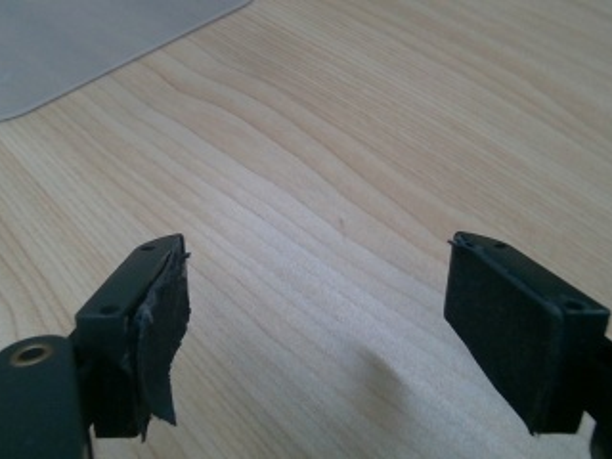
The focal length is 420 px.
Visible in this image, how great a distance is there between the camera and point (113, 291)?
0.070 meters

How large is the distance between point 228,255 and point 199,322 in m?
0.025

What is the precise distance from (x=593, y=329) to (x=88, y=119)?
17.9 cm

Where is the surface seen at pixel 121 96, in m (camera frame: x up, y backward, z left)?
(0.058, -0.177, 0.081)

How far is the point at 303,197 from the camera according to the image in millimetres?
158

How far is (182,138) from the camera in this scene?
0.167 m

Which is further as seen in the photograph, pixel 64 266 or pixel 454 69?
pixel 454 69

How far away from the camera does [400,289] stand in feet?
0.463

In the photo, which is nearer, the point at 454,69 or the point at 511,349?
the point at 511,349

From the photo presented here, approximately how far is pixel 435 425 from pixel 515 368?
2.07 inches

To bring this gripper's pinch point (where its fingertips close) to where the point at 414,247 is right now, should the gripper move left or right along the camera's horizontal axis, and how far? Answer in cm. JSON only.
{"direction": "right", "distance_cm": 3.6}

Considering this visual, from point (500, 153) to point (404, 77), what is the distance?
0.058m

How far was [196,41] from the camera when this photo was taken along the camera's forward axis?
20.3 centimetres

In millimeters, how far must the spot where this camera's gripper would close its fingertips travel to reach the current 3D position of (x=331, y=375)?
39

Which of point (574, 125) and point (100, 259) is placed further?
point (574, 125)

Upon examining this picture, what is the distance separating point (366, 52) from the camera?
0.694 ft

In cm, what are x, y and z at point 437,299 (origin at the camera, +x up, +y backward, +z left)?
(-2.3, -14.1, -4.3)

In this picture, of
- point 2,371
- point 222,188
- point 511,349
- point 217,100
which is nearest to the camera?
point 2,371

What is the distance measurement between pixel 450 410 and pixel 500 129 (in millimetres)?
127

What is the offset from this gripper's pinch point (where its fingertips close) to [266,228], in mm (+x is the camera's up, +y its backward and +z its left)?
(7, -36, 16)

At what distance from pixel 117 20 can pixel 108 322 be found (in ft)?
0.649

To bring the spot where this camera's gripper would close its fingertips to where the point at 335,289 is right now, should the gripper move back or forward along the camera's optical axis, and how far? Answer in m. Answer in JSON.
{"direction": "forward", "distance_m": 0.026}

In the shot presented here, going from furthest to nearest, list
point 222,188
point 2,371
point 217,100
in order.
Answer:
point 217,100 → point 222,188 → point 2,371

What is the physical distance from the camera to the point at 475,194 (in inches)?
6.60

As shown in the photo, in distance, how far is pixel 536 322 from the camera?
7.1 centimetres

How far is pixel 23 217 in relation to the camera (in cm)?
14.0

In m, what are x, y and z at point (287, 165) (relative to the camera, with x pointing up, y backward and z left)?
(0.025, -0.165, 0.007)
